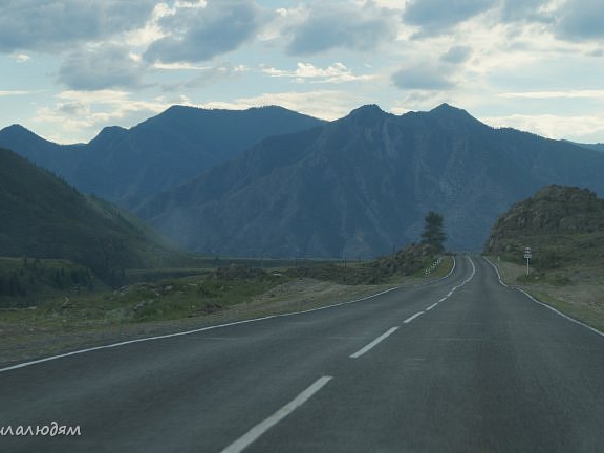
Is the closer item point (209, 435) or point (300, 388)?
point (209, 435)

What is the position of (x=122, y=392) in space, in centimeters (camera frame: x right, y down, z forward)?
(-237, 220, 927)

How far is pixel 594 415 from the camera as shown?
831 centimetres

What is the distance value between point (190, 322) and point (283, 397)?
15.1m

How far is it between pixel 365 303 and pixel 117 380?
22173 mm

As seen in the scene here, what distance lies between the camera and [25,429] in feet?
24.2

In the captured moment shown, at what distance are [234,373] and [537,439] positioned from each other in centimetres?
500

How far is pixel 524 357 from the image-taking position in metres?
13.1

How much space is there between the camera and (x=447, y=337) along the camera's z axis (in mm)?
16281

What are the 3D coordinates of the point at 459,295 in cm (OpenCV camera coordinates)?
(899, 392, 4003)

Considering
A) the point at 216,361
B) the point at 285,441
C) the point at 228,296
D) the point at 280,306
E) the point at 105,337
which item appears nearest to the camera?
the point at 285,441

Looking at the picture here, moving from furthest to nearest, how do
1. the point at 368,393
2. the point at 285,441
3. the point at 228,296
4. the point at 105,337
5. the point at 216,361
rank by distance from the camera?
1. the point at 228,296
2. the point at 105,337
3. the point at 216,361
4. the point at 368,393
5. the point at 285,441

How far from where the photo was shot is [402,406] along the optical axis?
28.0 ft

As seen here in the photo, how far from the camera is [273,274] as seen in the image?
60624mm

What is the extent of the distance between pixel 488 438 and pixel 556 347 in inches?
326

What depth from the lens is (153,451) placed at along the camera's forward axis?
21.6 feet

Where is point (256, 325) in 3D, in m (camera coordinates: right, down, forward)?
(-1.27, 2.77, 19.62)

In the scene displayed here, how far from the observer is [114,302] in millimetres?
43593

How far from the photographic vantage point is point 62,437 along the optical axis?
710 centimetres

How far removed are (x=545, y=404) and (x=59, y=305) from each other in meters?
37.7

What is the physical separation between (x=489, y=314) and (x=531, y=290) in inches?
1052

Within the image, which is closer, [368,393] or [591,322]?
[368,393]

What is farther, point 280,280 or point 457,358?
point 280,280
